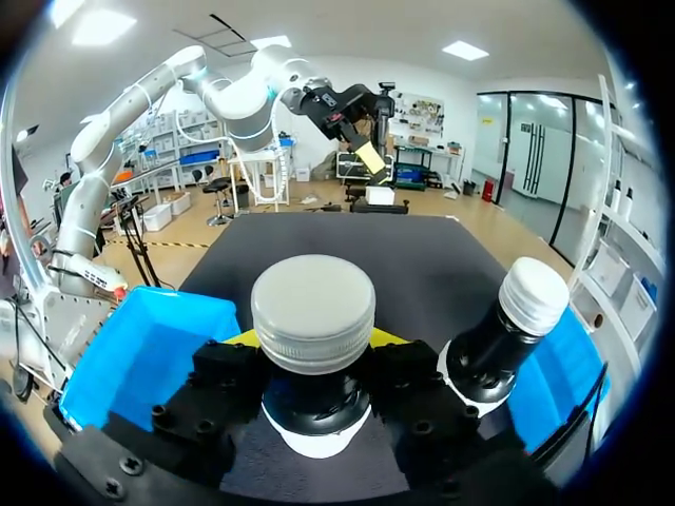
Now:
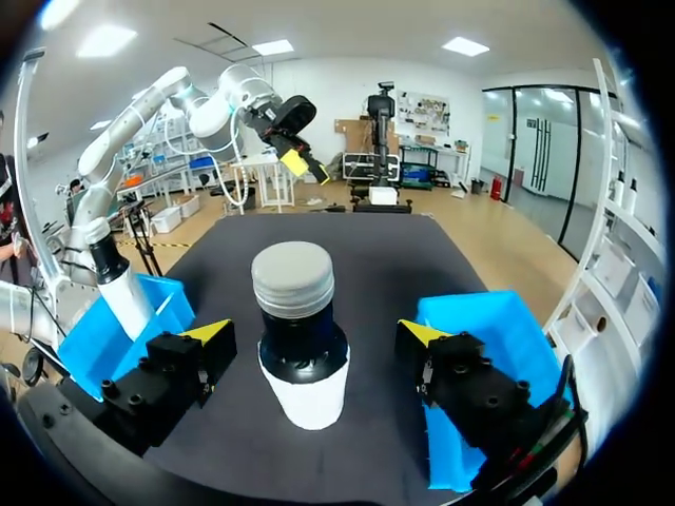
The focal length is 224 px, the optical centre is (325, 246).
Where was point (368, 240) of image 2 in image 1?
[408, 244]
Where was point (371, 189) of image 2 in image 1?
[368, 188]
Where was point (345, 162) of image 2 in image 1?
[339, 161]
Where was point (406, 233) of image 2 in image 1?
[440, 237]
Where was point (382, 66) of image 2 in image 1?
[376, 67]
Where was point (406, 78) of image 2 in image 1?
[401, 79]
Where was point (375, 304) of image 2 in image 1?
[439, 310]
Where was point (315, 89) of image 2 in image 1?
hidden
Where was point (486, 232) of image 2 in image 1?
[481, 233]
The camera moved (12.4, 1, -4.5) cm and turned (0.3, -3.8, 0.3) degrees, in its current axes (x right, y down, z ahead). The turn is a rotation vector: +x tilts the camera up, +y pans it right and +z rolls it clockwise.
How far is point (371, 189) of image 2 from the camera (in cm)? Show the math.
In image 1: (368, 188)
Lens distortion: small
Corrected for the turn = (368, 188) rotated by (-0.3, 3.8, -0.3) degrees = (383, 188)
Disparity in x = 383 - 371 = 12 px
Pixels from centre = 383 - 325 = 58 px
Depth = (focal length · move right - pixels from centre · move ahead) / disparity = (224 · 12.4 - 58 · (-4.5)) / 12 = (2777.6 - (-261)) / 12 = 3038.6 / 12 = 253.2 cm
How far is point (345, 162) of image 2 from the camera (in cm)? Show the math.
In image 1: (339, 161)
Lens distortion: small
Corrected for the turn = (339, 161) rotated by (-0.3, 3.8, -0.3) degrees = (354, 162)
Disparity in x = 354 - 345 = 9 px, too small to triangulate
Estimated depth ≈ 363.9 cm
